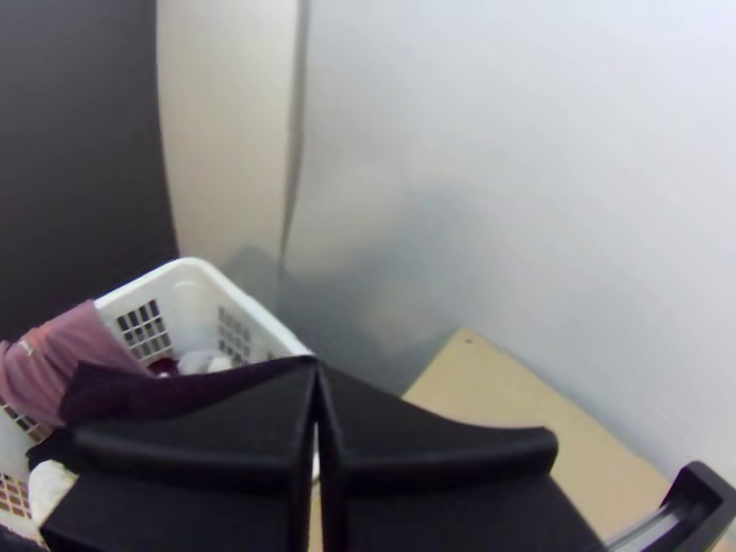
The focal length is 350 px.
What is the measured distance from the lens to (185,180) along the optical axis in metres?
0.907

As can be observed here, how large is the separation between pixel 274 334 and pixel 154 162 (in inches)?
31.94

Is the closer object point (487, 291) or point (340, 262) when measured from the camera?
point (487, 291)

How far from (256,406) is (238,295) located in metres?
0.483

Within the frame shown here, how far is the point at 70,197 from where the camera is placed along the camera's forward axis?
70.9cm

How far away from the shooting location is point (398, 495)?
4.0cm

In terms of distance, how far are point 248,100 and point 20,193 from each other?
67.8cm

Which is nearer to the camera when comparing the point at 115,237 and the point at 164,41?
the point at 164,41

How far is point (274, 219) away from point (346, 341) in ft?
1.018

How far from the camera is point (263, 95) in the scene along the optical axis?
599mm

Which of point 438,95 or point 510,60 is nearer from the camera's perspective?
point 510,60

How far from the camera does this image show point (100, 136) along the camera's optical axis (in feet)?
2.324

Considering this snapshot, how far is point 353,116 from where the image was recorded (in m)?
0.512

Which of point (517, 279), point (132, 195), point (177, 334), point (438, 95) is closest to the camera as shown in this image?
point (438, 95)

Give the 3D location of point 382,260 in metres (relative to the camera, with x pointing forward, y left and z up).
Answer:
(0.605, -0.026, 0.027)

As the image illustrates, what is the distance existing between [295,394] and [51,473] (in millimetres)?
525

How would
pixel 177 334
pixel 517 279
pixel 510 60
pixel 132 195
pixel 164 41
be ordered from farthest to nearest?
pixel 132 195 > pixel 164 41 > pixel 177 334 > pixel 517 279 > pixel 510 60

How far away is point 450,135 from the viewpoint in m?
0.441

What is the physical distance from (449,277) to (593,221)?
0.240 metres

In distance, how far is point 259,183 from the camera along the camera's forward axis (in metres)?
0.720

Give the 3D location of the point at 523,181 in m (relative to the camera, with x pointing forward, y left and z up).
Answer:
(0.411, -0.203, 0.120)

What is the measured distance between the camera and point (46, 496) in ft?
0.817

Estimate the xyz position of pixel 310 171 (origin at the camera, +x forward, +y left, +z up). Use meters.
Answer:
(0.618, 0.102, 0.192)
